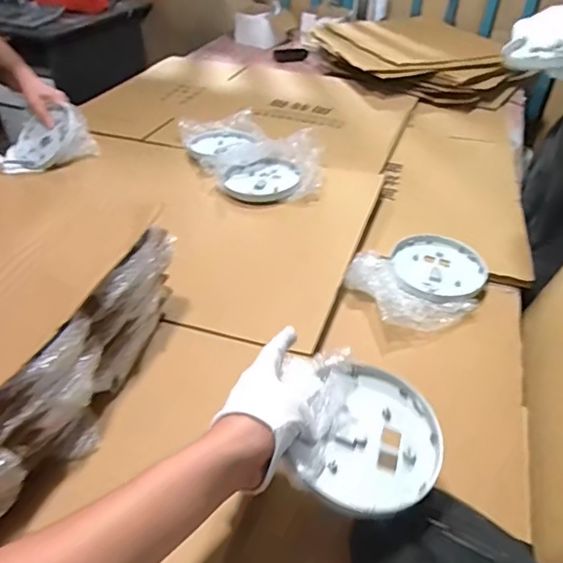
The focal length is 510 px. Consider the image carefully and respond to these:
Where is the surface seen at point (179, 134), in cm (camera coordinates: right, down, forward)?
(-21.0, -30.1, 104.4)

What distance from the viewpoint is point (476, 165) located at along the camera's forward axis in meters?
1.01

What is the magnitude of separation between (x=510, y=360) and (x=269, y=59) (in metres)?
1.17

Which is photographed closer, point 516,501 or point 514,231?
point 516,501

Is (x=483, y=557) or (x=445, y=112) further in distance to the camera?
(x=445, y=112)

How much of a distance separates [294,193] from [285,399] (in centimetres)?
49.2

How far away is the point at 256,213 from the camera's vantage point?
0.84m

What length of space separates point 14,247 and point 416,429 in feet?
1.45

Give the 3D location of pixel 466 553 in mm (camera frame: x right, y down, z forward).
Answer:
(147, 217, 405)

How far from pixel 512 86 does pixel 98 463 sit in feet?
4.44

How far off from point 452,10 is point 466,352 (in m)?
1.33

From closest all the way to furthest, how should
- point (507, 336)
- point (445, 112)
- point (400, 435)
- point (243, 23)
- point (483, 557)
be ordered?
point (483, 557), point (400, 435), point (507, 336), point (445, 112), point (243, 23)

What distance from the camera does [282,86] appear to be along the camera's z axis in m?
1.29

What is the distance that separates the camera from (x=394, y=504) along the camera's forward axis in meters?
0.41

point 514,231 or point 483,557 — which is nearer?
point 483,557

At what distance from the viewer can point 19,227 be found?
0.55m

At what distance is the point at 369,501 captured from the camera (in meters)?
0.41

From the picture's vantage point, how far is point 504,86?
52.02 inches

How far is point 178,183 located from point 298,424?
61.3 cm

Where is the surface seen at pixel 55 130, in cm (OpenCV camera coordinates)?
(-43.2, -28.8, 97.3)

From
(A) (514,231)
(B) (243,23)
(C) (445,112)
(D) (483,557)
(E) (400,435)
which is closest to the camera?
(D) (483,557)

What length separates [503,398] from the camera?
1.948 feet

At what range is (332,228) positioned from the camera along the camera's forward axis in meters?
0.79
